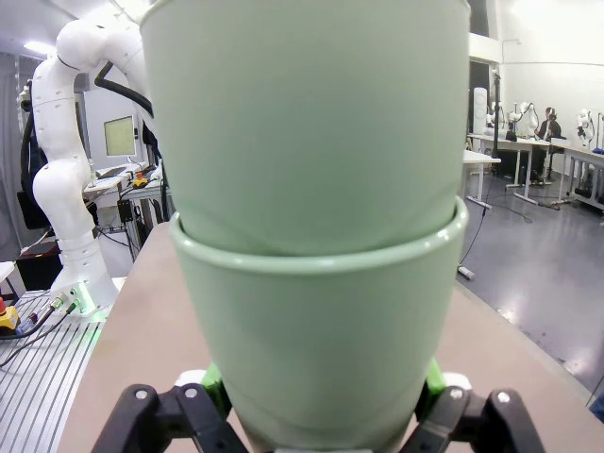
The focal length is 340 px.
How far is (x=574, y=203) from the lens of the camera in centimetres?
309.9

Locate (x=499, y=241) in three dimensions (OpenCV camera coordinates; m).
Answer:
(1.685, 0.031, 2.502)

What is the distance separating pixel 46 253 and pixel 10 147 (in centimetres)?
173.3

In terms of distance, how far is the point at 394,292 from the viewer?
6.4cm

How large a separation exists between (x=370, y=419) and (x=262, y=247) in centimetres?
5.8

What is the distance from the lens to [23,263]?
202.6 cm

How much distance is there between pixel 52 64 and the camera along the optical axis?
58.5 centimetres

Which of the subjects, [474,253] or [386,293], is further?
[474,253]

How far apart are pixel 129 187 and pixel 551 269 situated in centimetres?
297.2

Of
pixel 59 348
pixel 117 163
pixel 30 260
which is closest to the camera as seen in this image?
pixel 59 348

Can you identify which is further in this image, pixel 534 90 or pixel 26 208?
pixel 534 90

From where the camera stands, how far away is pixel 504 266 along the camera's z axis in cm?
212.6

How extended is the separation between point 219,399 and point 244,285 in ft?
0.19

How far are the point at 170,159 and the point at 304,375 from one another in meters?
0.06

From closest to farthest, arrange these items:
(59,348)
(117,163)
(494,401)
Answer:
(494,401)
(59,348)
(117,163)

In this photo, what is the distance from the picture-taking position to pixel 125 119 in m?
2.46

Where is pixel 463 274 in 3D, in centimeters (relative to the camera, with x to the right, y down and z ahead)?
(112.5, 24.6, 211.0)

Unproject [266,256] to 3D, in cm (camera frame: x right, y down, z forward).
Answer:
(-0.5, 0.3, 6.3)

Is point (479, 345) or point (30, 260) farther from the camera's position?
point (30, 260)

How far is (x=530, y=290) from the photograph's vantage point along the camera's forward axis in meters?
1.79

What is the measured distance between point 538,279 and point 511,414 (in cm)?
238.4

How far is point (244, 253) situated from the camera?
64mm

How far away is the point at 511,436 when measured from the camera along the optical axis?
0.210 ft
